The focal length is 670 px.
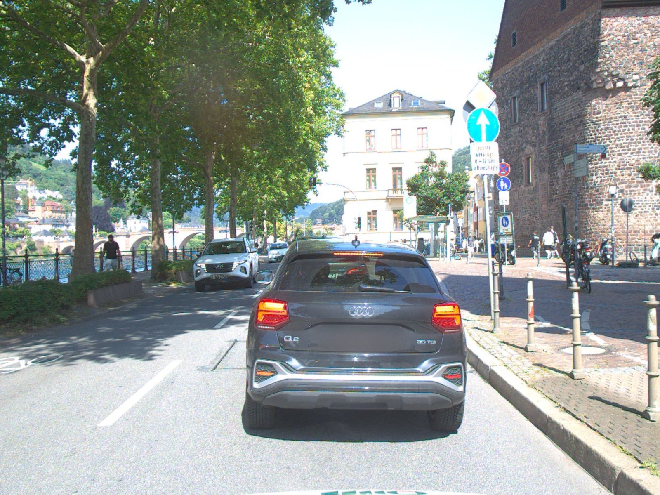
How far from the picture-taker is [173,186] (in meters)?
44.7

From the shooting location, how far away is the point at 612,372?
21.9ft

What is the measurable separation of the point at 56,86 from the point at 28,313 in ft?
39.9

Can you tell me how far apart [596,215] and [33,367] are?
37.0 metres

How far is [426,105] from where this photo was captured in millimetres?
69317

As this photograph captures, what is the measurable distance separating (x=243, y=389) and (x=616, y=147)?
38771mm

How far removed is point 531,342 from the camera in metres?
8.31

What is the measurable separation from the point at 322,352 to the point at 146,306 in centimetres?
1355

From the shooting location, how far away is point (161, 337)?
10.9m

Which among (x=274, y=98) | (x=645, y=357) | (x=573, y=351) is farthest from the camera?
(x=274, y=98)

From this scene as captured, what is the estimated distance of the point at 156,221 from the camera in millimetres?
27260

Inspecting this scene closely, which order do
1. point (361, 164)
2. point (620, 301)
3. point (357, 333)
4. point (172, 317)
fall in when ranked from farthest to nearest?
1. point (361, 164)
2. point (172, 317)
3. point (620, 301)
4. point (357, 333)

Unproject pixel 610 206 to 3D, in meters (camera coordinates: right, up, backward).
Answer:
(16.55, 2.31, -39.01)

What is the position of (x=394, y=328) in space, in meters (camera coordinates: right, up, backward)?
(0.49, -0.58, -5.02)

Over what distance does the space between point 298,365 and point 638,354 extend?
451 centimetres

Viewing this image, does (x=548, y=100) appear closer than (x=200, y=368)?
No

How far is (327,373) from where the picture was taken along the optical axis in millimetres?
4840

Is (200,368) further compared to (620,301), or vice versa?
(620,301)

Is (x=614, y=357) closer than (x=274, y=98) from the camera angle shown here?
Yes

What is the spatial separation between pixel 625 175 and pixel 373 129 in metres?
33.7

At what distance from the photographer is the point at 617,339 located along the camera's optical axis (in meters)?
8.50

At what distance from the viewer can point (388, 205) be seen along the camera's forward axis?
68.7m

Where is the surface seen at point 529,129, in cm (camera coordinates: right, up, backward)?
(1456, 823, -4838)
